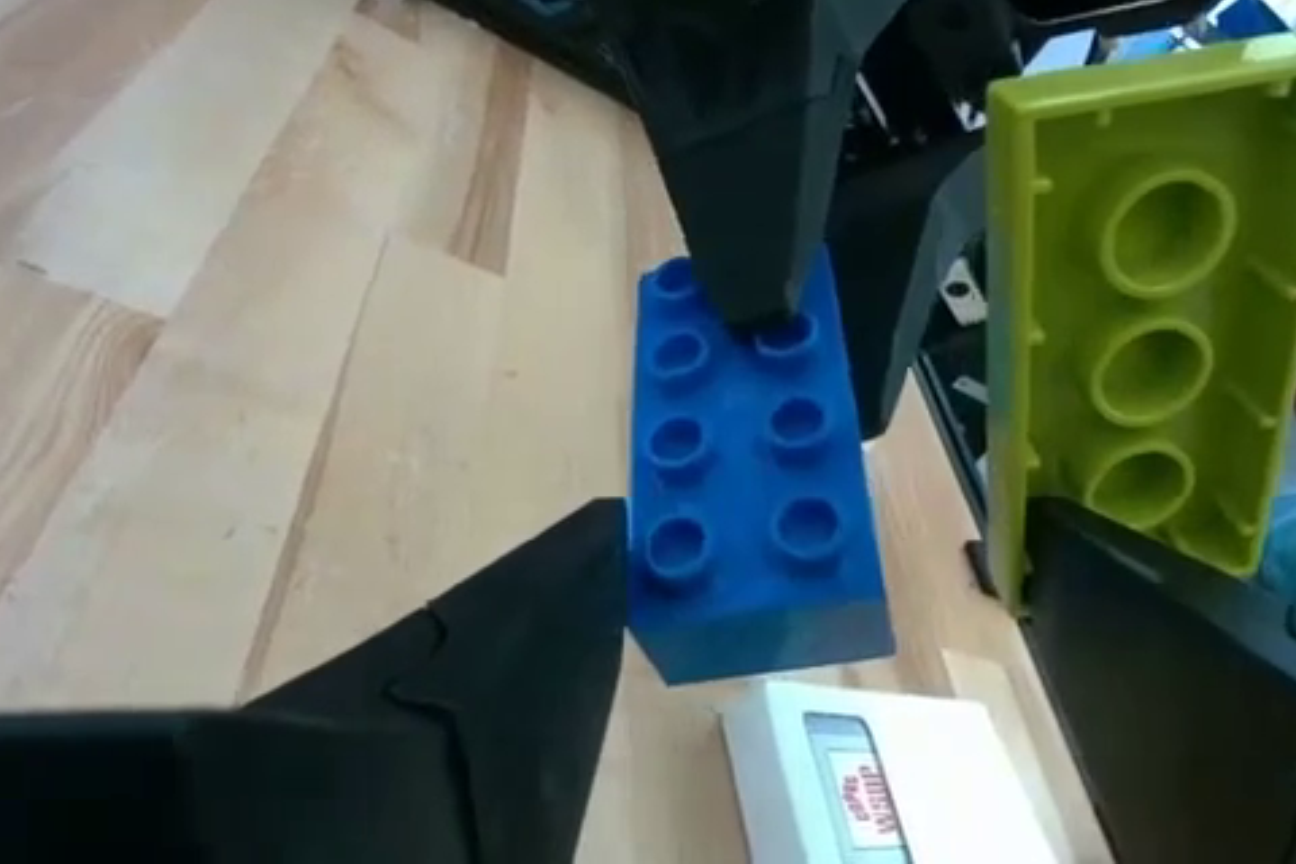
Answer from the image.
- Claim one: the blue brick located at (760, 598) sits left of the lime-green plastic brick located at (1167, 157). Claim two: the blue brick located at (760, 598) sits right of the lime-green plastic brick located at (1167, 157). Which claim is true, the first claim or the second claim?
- the first claim
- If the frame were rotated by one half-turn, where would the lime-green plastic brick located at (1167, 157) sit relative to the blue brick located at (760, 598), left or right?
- left
